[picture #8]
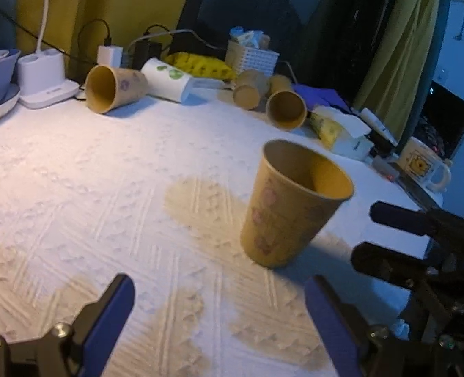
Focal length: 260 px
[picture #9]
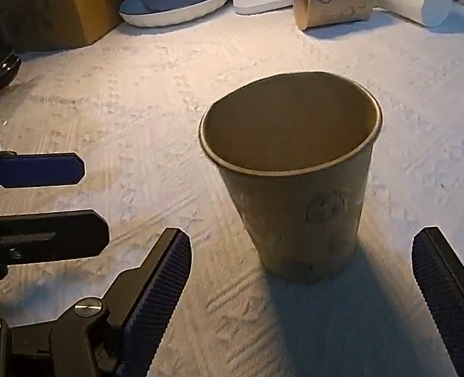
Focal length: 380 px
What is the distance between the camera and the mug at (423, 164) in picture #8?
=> Approximately 452 millimetres
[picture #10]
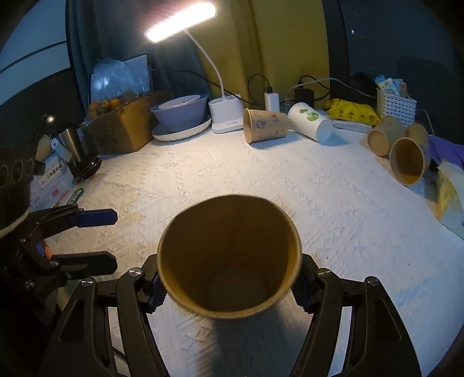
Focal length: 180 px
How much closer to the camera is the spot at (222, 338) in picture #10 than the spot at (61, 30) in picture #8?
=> 206 millimetres
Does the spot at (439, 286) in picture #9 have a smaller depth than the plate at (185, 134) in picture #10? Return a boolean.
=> True
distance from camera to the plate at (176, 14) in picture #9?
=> Approximately 458 millimetres
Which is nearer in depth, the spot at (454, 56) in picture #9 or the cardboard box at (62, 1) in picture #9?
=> The spot at (454, 56) in picture #9
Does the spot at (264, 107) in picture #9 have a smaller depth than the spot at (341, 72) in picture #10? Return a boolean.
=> True
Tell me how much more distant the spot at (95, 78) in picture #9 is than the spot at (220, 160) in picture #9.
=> Approximately 268 millimetres
